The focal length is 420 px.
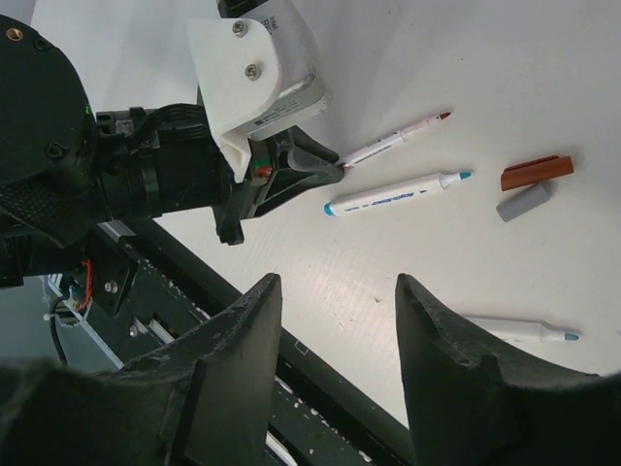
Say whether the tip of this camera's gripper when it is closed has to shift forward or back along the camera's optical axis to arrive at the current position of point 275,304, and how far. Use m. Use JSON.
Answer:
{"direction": "back", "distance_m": 0.018}

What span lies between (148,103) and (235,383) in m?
0.43

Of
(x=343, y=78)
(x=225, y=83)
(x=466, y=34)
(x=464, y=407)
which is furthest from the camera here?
(x=343, y=78)

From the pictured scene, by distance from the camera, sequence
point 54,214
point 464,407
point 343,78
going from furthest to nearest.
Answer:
point 343,78 → point 54,214 → point 464,407

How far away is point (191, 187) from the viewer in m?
0.23

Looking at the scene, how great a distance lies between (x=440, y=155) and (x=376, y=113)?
0.195 ft

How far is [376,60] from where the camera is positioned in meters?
0.31

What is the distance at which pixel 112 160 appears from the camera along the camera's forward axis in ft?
0.70

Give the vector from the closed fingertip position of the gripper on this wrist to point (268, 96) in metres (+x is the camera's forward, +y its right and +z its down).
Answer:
(0.016, -0.026, -0.070)

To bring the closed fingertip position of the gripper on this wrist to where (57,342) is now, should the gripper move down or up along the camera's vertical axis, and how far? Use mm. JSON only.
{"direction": "down", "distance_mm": 116}

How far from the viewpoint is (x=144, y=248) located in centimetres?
45.8

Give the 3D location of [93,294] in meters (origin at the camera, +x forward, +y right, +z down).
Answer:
(0.491, -0.244, 0.070)

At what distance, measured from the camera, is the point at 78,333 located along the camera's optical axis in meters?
0.52

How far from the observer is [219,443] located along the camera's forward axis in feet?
0.24

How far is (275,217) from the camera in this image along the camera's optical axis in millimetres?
363

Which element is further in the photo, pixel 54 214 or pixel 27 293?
pixel 27 293

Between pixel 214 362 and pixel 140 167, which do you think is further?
pixel 140 167

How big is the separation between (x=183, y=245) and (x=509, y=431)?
1.319ft

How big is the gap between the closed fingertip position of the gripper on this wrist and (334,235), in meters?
0.18

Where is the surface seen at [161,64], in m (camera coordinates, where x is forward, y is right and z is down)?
(0.437, -0.151, -0.172)

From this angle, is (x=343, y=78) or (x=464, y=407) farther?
(x=343, y=78)

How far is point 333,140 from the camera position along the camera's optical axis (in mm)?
330

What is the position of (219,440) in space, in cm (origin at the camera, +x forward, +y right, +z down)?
(7.4, -1.6, 3.6)

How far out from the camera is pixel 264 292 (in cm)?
12.1

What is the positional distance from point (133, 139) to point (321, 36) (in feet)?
0.62

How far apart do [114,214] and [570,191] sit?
0.848 ft

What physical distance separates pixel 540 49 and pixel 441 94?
66 mm
